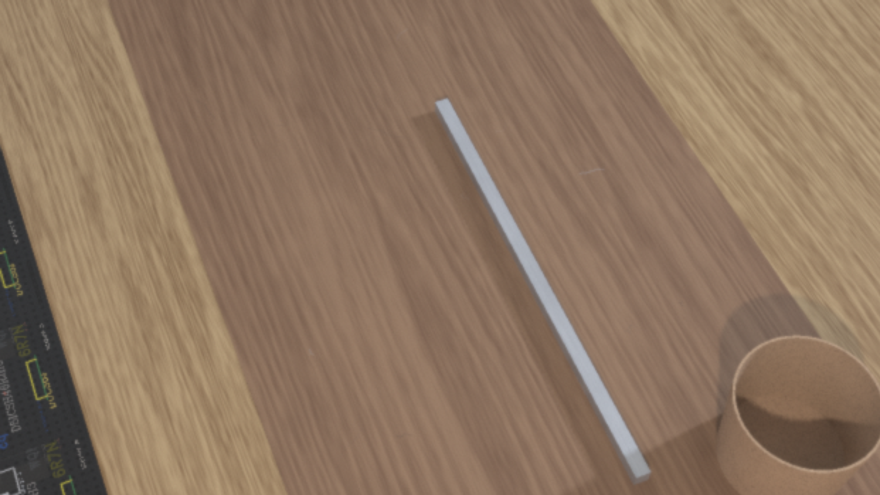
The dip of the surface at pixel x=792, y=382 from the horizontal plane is 86°.
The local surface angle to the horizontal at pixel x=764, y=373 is 86°.
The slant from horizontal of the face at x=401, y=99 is 0°.
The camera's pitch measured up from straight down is 35°.
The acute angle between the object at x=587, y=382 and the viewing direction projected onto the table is 23°.
